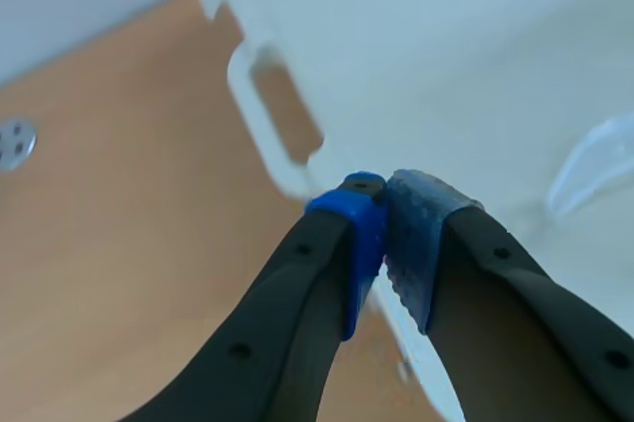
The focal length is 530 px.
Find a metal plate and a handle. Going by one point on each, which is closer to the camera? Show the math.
Metal plate: pixel (11, 150), depth ~ 69.2 cm
Handle: pixel (289, 175), depth ~ 36.8 cm
Compare the depths: 36.8 < 69.2
Closer: handle
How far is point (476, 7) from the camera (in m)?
0.390
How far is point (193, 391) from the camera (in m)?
0.063
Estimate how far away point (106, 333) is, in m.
0.571
